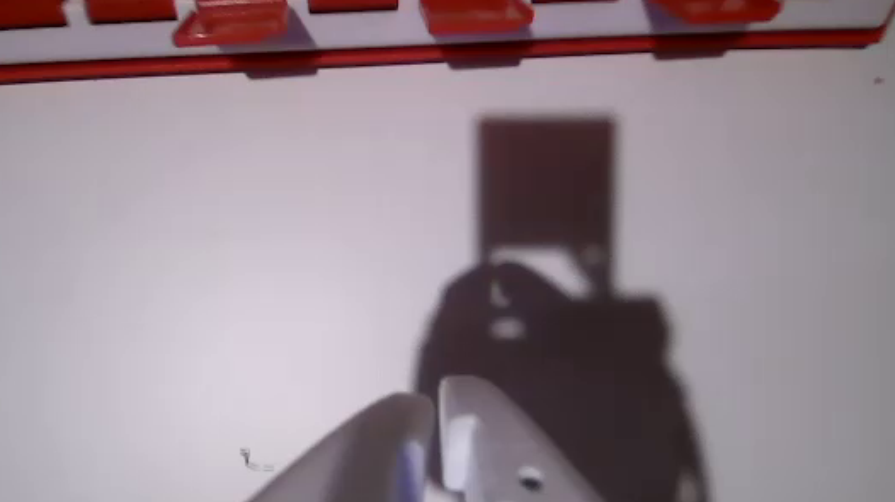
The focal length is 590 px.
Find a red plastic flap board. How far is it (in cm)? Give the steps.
Pixel: (480, 7)
Edge pixels: (423, 10), (526, 4)
Span in pixels = √((526 - 423)² + (10 - 4)²) = 103 px
Physical span ≈ 3.0 cm
Distance = focal length × physical span / span in pixels = 590 × 3.0 / 103 = 17.2 cm
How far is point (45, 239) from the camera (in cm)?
19.4
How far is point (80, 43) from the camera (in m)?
0.178
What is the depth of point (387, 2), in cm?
17.2
